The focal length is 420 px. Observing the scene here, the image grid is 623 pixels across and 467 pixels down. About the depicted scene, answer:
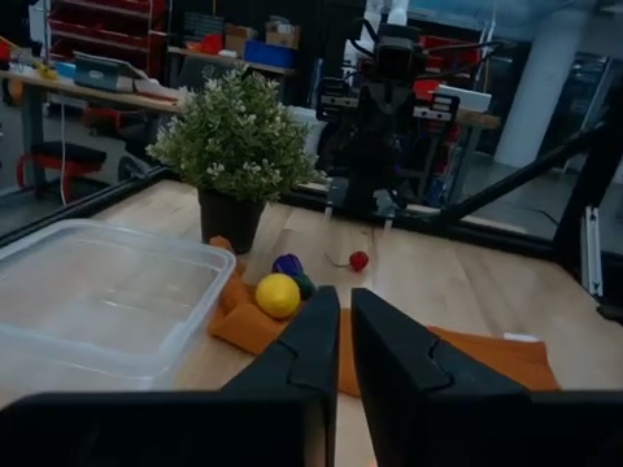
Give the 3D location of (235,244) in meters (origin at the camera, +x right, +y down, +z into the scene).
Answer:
(-0.096, 0.014, 0.528)

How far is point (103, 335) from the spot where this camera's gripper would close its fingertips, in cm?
29.5

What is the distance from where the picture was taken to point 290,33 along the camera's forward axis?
4336 millimetres

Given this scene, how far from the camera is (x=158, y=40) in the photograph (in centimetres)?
452.7

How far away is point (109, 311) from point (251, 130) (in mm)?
225

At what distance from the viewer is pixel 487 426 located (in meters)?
0.042

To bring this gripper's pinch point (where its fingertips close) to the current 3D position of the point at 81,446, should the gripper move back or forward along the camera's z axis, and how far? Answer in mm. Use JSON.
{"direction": "back", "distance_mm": 74}

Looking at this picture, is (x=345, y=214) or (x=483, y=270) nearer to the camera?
(x=483, y=270)

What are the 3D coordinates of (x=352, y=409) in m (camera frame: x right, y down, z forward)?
(0.032, 0.137, 0.324)

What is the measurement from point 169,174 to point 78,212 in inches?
8.97

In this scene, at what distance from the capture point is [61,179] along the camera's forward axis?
2757 mm

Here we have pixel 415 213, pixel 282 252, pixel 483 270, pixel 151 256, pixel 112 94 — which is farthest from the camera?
pixel 112 94

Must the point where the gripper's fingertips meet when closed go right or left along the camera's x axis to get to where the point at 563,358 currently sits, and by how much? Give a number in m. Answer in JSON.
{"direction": "right", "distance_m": 0.264}

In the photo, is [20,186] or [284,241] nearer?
[284,241]

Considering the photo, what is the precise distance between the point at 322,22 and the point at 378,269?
14.196ft

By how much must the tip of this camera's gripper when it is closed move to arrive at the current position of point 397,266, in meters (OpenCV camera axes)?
(0.112, 0.026, 0.485)

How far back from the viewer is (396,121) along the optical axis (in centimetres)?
52.4

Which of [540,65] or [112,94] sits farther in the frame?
[540,65]

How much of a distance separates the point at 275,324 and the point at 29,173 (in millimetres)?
3249

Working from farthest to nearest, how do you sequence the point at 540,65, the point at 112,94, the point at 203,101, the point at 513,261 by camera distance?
the point at 540,65, the point at 112,94, the point at 513,261, the point at 203,101

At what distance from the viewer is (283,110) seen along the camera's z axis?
481 millimetres

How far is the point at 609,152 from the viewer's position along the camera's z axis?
2.167ft

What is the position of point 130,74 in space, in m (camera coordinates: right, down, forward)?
(-1.049, -0.920, 2.416)

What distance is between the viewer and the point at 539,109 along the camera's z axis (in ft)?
15.125

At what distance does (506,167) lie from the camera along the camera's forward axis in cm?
471.6

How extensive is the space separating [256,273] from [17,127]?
13.826 feet

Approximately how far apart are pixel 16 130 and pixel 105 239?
417.4 centimetres
